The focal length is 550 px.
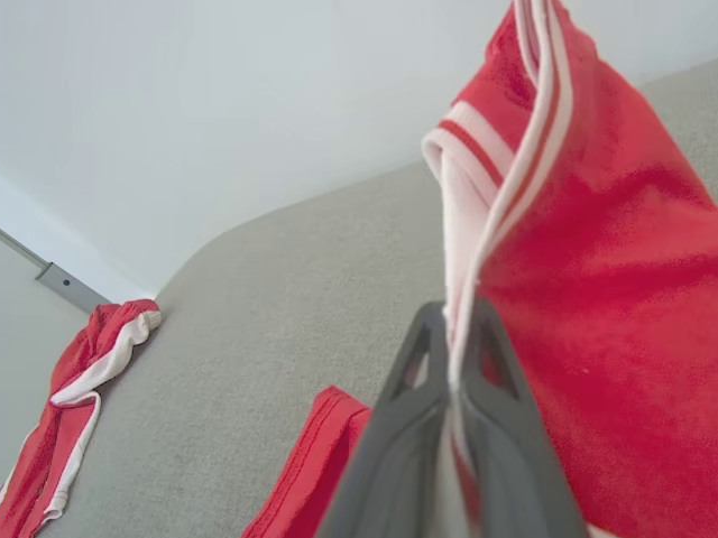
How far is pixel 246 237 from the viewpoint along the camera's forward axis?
66.0cm

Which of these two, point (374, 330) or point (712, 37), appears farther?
point (712, 37)

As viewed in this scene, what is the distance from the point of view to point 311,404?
33.4cm

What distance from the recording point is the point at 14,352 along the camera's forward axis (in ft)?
3.802

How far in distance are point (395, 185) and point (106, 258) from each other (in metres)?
0.954

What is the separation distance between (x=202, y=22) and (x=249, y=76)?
75 millimetres

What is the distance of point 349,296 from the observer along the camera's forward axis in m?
0.391

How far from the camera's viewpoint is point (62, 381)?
60.5 centimetres

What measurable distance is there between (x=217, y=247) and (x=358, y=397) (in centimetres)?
43.8

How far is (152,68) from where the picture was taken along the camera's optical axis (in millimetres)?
805

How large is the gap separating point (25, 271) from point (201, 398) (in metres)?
0.950

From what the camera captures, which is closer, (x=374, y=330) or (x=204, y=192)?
(x=374, y=330)

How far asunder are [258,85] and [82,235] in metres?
0.687

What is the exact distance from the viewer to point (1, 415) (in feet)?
3.658

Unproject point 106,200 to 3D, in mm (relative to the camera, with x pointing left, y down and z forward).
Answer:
(443, -122, 1101)

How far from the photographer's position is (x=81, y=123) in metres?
0.961

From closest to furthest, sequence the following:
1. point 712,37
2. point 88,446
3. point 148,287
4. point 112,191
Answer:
point 712,37, point 88,446, point 112,191, point 148,287

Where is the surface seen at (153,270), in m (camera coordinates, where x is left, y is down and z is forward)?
(0.409, 0.006, 1.227)

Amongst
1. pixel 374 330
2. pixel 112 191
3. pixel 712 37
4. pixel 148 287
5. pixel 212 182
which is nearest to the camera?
pixel 374 330

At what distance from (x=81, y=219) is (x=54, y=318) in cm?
21.1

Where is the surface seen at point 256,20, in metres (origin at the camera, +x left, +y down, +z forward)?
(0.111, -0.280, 0.670)

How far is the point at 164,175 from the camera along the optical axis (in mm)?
970

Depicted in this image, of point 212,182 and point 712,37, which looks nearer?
point 712,37
